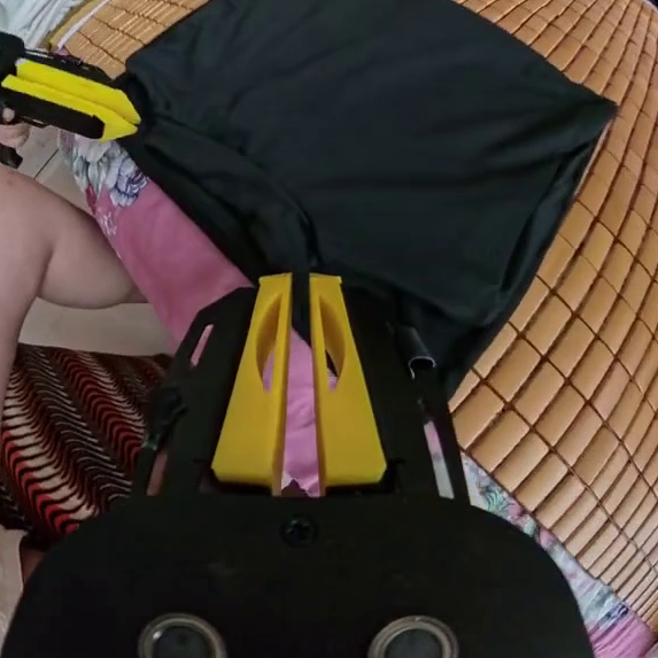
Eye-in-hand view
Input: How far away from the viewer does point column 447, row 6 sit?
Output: Maybe 244 mm.
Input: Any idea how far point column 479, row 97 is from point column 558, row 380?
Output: roughly 250 mm
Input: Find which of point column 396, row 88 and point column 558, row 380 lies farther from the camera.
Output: Looks like point column 396, row 88.
